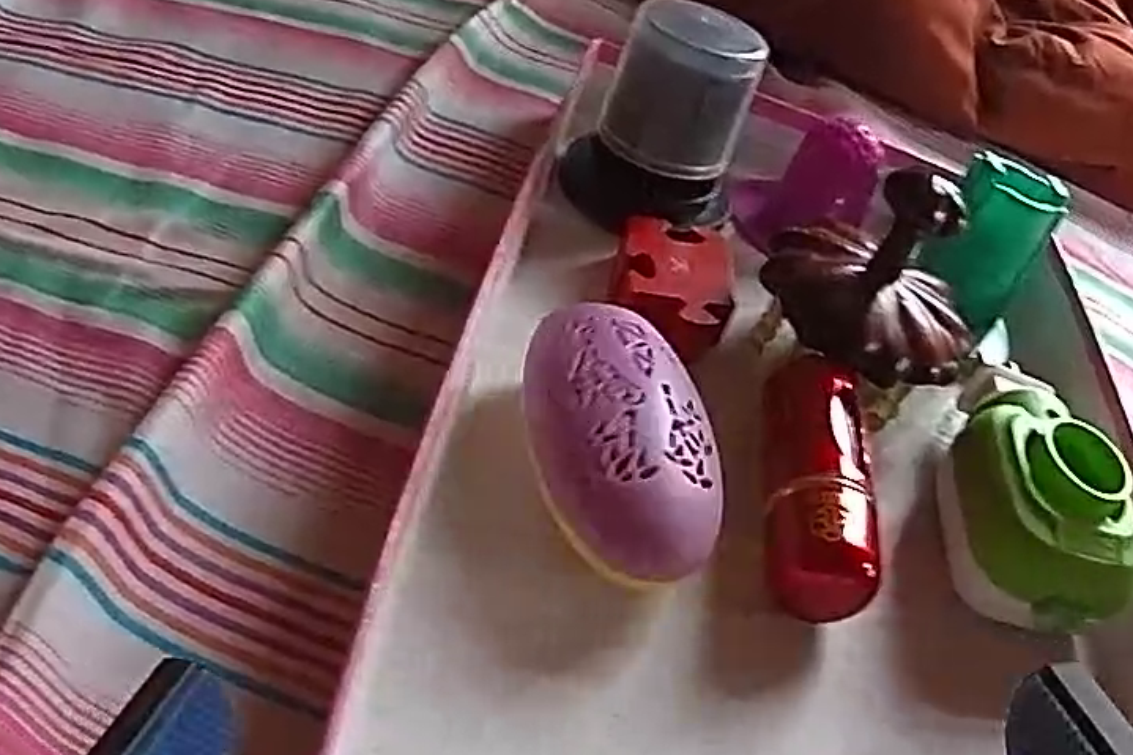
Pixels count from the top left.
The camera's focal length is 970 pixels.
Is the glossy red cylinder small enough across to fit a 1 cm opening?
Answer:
No.
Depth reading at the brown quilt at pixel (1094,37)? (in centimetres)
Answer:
About 47.9 cm.
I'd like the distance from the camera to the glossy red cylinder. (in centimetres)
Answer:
About 21.1 cm.
